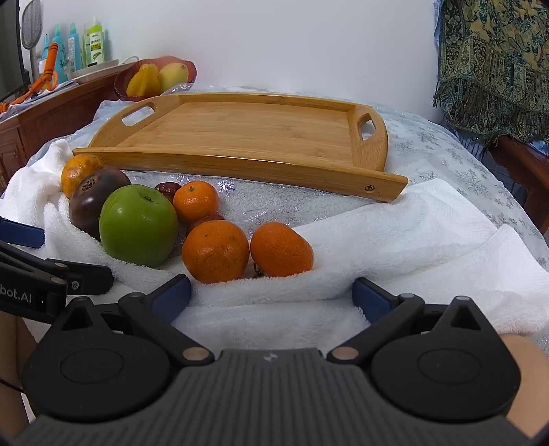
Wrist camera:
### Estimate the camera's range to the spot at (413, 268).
I'd estimate 0.147 metres.

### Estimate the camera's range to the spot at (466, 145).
I'd estimate 0.546 metres.

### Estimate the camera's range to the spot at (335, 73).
I'd estimate 0.659 metres.

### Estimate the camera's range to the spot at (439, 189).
I'd estimate 0.228 metres.

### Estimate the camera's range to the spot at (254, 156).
I'd estimate 0.214 metres.

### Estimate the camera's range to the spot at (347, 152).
I'd estimate 0.269 metres.

